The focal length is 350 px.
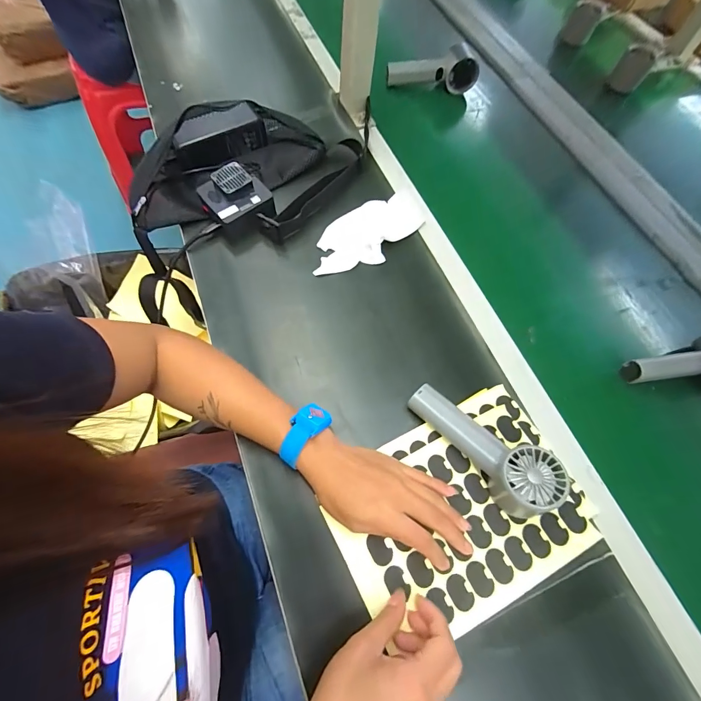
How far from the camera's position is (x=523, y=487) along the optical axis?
30.1 cm

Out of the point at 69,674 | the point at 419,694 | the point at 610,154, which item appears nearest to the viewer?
the point at 69,674

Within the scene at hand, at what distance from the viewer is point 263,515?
1.147 ft

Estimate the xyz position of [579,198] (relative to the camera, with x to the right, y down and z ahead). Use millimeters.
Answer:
(355, -236, 547)

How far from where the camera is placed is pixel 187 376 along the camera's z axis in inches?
13.09

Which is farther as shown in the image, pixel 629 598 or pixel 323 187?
pixel 323 187

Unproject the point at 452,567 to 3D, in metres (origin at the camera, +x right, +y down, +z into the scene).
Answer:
(0.093, 0.199, 0.324)

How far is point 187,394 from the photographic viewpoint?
333mm

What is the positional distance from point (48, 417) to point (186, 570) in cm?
14.2

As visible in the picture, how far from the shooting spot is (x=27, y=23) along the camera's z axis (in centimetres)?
147.7

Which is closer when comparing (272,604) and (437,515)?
(437,515)

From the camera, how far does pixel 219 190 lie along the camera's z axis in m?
0.466

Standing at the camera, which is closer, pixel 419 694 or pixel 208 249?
pixel 419 694

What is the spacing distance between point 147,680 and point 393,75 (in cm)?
81.9

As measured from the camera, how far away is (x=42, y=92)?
1670mm

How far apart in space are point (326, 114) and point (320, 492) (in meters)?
0.600

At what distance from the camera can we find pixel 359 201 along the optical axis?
49.8 centimetres

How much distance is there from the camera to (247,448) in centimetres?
36.7

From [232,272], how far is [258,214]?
0.083 m

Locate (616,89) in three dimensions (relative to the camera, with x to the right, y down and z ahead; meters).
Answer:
(0.508, -0.498, 0.670)

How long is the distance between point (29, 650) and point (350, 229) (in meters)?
0.459

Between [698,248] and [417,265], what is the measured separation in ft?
1.395

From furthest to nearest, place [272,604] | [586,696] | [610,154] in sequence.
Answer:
1. [610,154]
2. [272,604]
3. [586,696]
